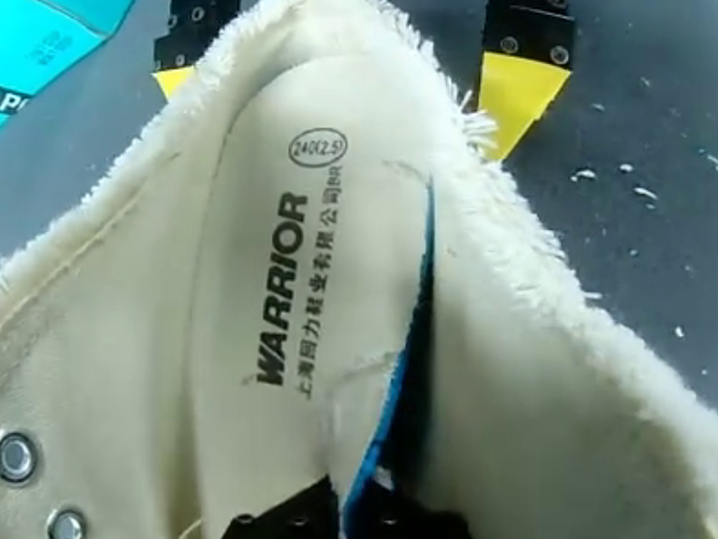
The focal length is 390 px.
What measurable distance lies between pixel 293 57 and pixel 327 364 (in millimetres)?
90

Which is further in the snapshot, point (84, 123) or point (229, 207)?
point (84, 123)

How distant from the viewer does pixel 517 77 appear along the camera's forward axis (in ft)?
0.25

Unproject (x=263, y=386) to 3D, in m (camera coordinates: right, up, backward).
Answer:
(-0.025, -0.030, -0.094)

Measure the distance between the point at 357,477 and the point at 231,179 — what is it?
86 mm

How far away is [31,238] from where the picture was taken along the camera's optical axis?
17.0cm

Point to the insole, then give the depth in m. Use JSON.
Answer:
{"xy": [276, 260], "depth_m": 0.098}

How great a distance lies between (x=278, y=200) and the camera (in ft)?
0.33

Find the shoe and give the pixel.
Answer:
(607, 444)

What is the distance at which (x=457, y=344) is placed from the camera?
79mm

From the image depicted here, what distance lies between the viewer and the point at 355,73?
0.10 m

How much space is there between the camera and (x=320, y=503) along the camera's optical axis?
0.260 feet

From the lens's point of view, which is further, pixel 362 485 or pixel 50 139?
pixel 50 139

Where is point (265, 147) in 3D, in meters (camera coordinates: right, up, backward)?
(-0.025, 0.035, -0.103)

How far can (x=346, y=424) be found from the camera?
0.290ft

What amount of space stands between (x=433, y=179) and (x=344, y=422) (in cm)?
6.2

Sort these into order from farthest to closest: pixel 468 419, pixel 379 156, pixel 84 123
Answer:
pixel 84 123, pixel 379 156, pixel 468 419

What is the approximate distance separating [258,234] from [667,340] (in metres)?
0.12

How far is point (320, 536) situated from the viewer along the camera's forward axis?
2.63 inches
